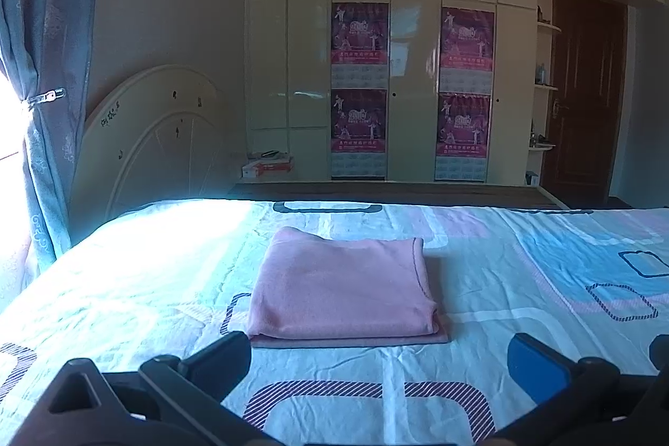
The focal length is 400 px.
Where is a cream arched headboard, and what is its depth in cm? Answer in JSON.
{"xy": [166, 136], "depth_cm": 138.1}
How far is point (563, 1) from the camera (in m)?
2.761
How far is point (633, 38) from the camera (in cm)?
288.3
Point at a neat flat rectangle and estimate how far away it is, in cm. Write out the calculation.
Position in the image: (342, 290)
Opposite edges: (253, 287), (430, 285)
Apparent size = √((430 − 253)² + (287 − 285)²) = 177 px
Actual size ≈ 24.5 cm
Depth = focal length × actual size ÷ apparent size = 400 × 24.5 ÷ 177 = 55.4 cm
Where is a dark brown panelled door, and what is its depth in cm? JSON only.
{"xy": [585, 98], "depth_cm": 314.9}
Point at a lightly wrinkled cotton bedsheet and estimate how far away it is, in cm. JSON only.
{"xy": [497, 284], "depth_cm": 62.2}
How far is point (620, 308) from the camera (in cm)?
54.6
